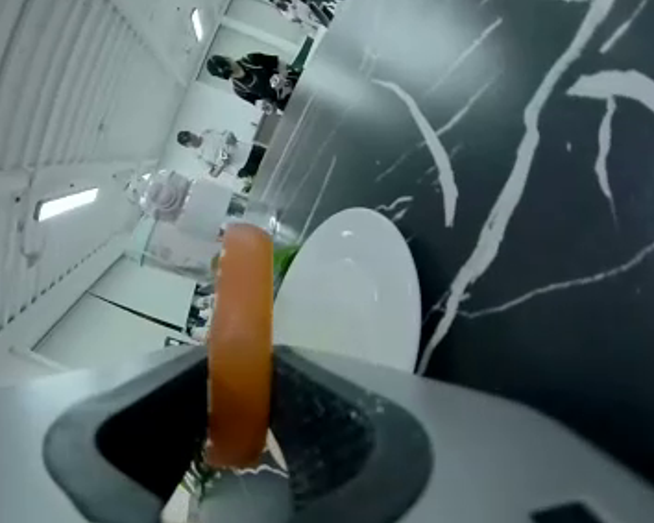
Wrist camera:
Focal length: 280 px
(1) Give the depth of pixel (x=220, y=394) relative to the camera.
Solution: 9.0 centimetres.
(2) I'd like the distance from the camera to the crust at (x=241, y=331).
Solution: 9.5 centimetres.
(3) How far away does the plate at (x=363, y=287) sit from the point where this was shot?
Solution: 16.1 centimetres.
